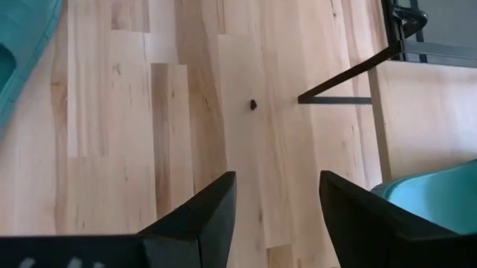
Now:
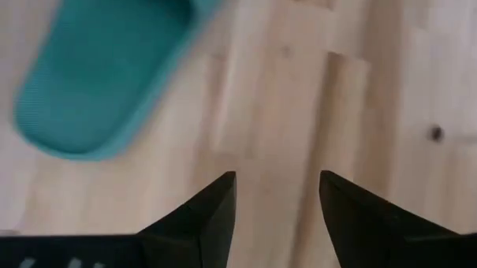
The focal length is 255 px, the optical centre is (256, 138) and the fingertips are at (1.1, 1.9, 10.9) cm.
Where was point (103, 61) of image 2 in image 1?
out of view
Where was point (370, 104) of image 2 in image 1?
[194, 93]
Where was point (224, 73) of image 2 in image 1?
[65, 95]
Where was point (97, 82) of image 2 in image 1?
out of view
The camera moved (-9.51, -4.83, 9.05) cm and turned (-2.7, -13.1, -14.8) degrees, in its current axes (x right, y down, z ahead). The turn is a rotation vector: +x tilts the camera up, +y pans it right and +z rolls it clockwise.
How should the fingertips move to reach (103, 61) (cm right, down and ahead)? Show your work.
Same point in image 1: out of view, so can't triangulate
Estimated depth ≈ 18.8 cm
Right of the camera = (x - centre x) · depth / focal length = (103 - 256) · 18.8 / 255 = -11.3 cm
Down from the camera = (y - centre y) · depth / focal length = (61 - 138) · 18.8 / 255 = -5.7 cm
From the fingertips = (right, down, depth) - fingertips = (-11.3, -5.7, 18.8) - (1.1, 1.9, 10.9) = (-12.4, -7.6, 7.9) cm
Would the fingertips close on that exact spot? no
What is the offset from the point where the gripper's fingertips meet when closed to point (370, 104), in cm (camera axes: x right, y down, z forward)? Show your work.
Same point in image 1: (194, 93)
Lens distortion: small
Without the rotation = (194, 93) rotated by (2.7, 13.1, 14.8) degrees = (267, 75)
Shift in x = 267 - 370 = -103 px
Pixels from centre = 267 - 256 = 11 px
Depth = (focal length · move right - pixels from centre · move ahead) / shift = (255 · (-9.51) - 11 · 9.05) / (-103) = (-2425.05 - 99.55) / (-103) = -2524.6 / (-103) = 24.5 cm
Right of the camera = (x - centre x) · depth / focal length = (370 - 256) · 24.5 / 255 = 11.0 cm
Down from the camera = (y - centre y) · depth / focal length = (104 - 138) · 24.5 / 255 = -3.3 cm
From the fingertips = (right, down, depth) - fingertips = (11.0, -3.3, 24.5) - (1.1, 1.9, 10.9) = (9.9, -5.2, 13.6) cm
Would the fingertips close on that exact spot? no
